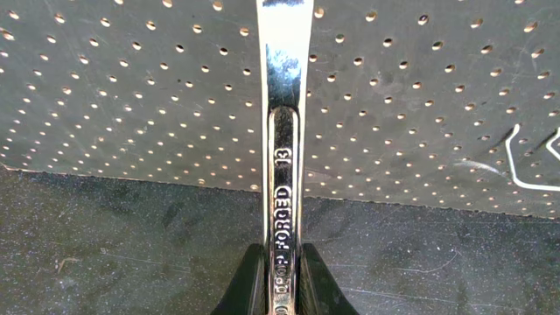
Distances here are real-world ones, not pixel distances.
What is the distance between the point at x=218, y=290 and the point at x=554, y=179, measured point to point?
Approx. 295 millimeters.
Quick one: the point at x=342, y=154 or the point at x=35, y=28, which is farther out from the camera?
The point at x=342, y=154.
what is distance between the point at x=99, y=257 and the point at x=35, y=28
Approx. 191 millimeters.
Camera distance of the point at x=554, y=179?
Approx. 232 millimeters.
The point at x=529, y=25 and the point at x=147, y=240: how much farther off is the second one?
Approx. 127 millimeters.
